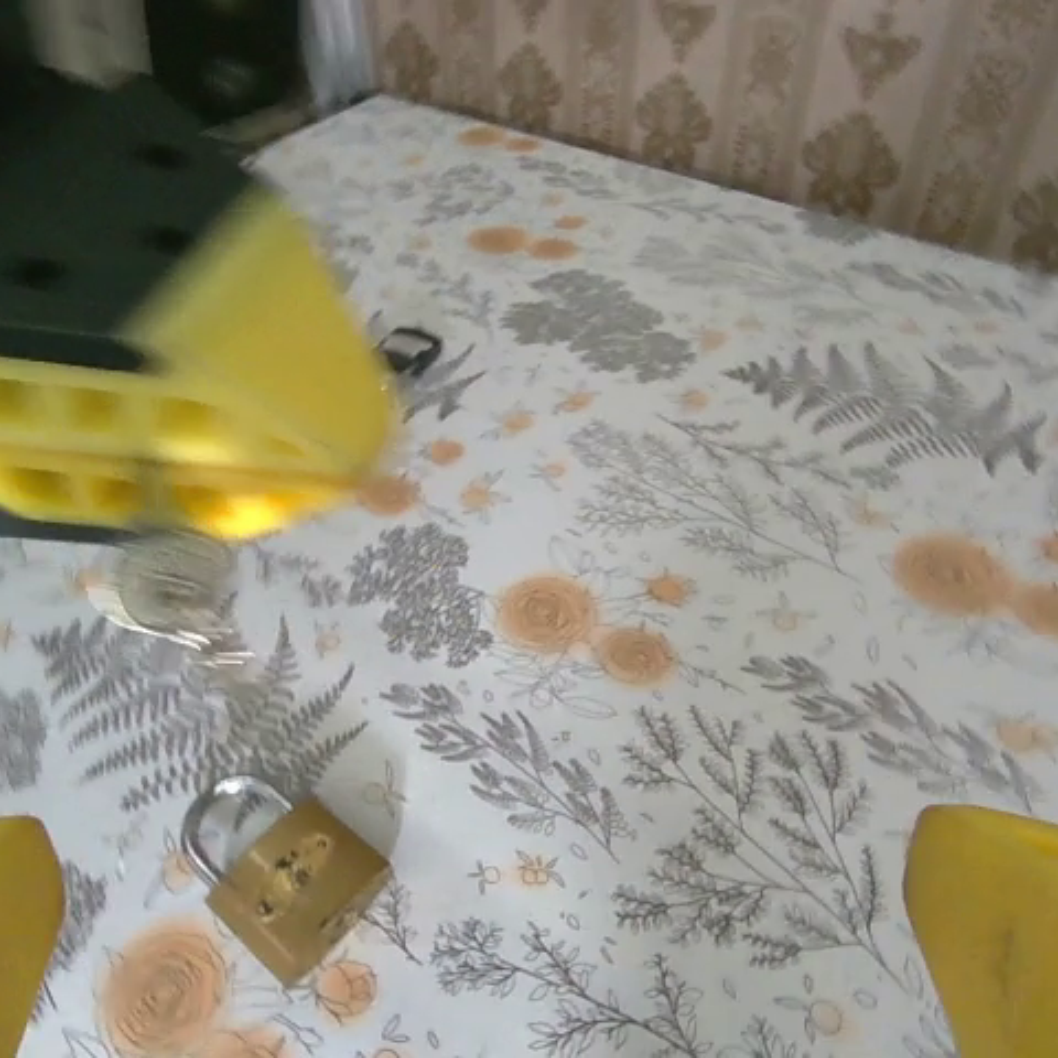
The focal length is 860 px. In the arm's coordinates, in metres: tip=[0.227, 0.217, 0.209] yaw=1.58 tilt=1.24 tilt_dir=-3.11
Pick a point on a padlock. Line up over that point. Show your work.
Padlock: pixel (281, 876)
Going straight down, the gripper lands: below the picture
Offset right in the picture ≈ -0.073 m
Offset up in the picture ≈ 0.079 m
Picture right, in the arm's axes = (cos(yaw), sin(yaw)) = (cos(1.58), sin(1.58)) = (-0.009, 1.000)
Picture up, in the arm's axes = (-sin(yaw), cos(yaw)) = (-1.000, -0.009)
Move = offset right × picture right + offset up × picture up = -0.073 × (-0.009, 1.000) + 0.079 × (-1.000, -0.009) = (-0.078, -0.074) m
Goal = tip + move = (0.227, 0.217) + (-0.078, -0.074) = (0.149, 0.143) m
Length of the move = √((-0.078)² + (-0.074)²) = 0.108 m
Lined up before the move (within 0.02 m)? 0.108 ≥ 0.02, so no
